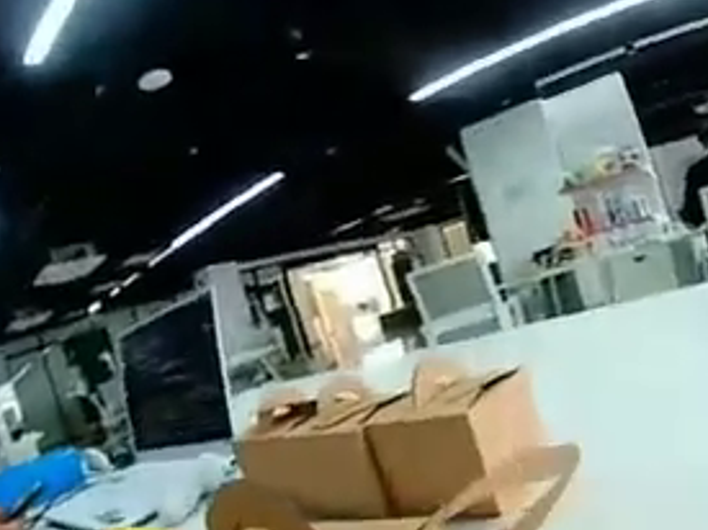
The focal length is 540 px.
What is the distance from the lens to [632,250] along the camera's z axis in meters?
2.96

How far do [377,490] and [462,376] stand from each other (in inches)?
4.58

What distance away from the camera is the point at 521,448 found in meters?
0.37

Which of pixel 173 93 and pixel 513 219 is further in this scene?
pixel 513 219

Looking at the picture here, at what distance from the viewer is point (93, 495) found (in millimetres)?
795

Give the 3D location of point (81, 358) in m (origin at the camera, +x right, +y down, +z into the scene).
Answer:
(-3.233, 0.978, 5.668)

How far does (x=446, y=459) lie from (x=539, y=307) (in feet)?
14.53

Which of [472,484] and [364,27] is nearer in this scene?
[472,484]

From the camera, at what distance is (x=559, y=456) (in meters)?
0.38

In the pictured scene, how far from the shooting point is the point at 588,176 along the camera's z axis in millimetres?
3892

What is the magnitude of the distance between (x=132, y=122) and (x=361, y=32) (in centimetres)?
178.6

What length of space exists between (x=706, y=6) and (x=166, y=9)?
4.19m

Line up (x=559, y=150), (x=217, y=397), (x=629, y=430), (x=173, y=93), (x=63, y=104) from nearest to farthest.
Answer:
(x=629, y=430) < (x=217, y=397) < (x=63, y=104) < (x=173, y=93) < (x=559, y=150)

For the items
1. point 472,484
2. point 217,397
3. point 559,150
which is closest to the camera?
point 472,484

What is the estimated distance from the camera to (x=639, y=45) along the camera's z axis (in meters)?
4.37

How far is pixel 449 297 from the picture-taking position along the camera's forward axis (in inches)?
119.73

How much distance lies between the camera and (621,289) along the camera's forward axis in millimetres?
2983

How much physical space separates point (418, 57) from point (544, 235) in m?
2.19

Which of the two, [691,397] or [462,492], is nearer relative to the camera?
[462,492]

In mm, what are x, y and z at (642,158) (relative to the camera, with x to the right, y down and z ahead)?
(2122, -853, 3614)

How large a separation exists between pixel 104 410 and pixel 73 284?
1.45 meters

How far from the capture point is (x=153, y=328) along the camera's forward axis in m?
0.92

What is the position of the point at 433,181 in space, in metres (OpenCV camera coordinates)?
(0.807, -0.871, 5.543)
